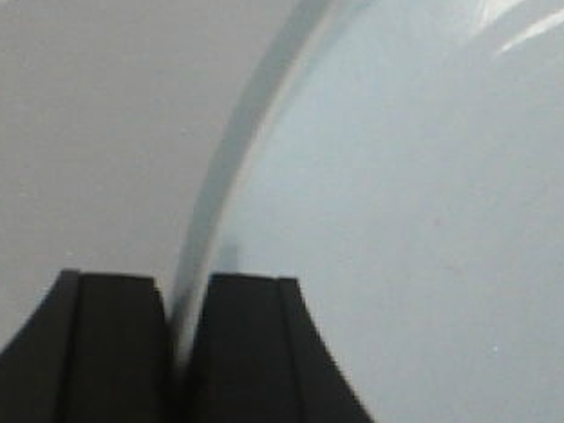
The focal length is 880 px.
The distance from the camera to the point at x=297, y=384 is 94 millimeters.
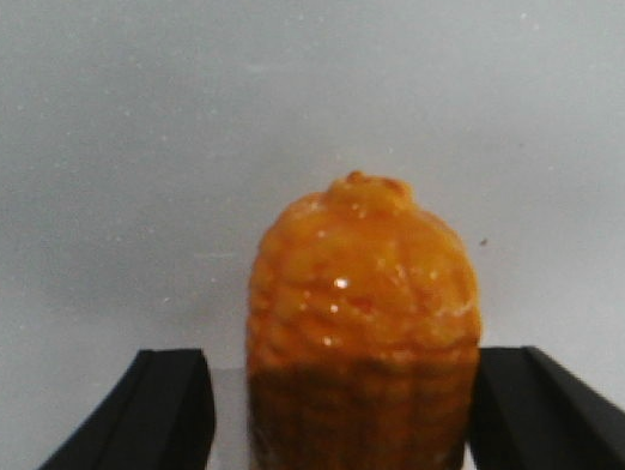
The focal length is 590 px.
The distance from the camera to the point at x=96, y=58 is 132 millimeters.
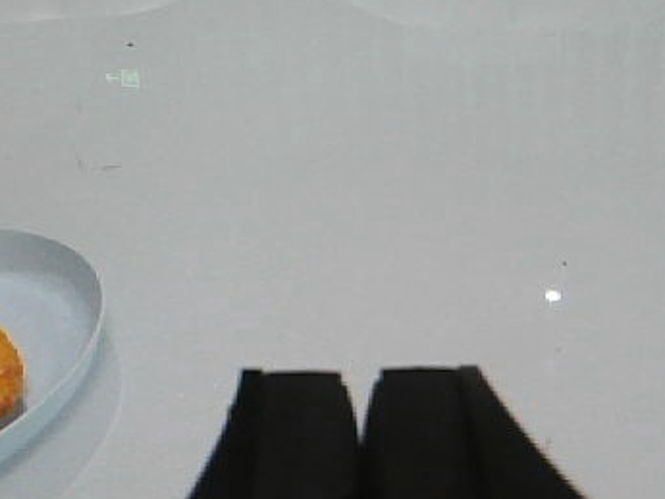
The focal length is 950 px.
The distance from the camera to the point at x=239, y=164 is 559 millimeters.
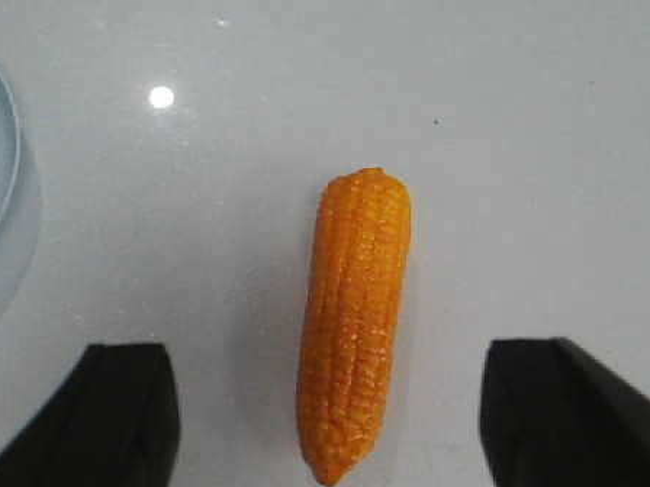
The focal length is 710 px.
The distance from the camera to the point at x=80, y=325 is 330 millimeters.
